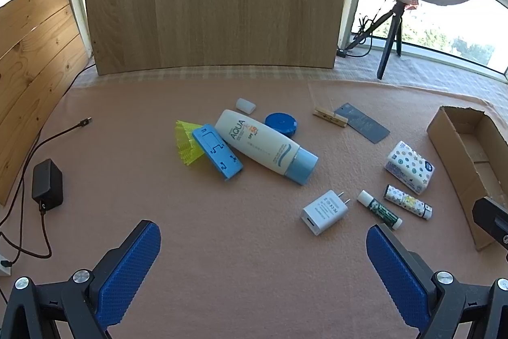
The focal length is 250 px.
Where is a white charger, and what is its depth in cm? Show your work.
Pixel: (328, 208)
Opposite edges: (317, 198), (335, 222)
Size in the image = √((335 − 317)² + (222 − 198)²) = 30 px
True size ≈ 3.6 cm
Depth = focal length × true size / size in the image = 250 × 3.6 / 30 = 30.0 cm
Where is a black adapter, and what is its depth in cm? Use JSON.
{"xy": [52, 199], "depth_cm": 25.7}
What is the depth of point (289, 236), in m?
0.281
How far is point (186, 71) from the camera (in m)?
0.490
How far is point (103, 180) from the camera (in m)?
0.311
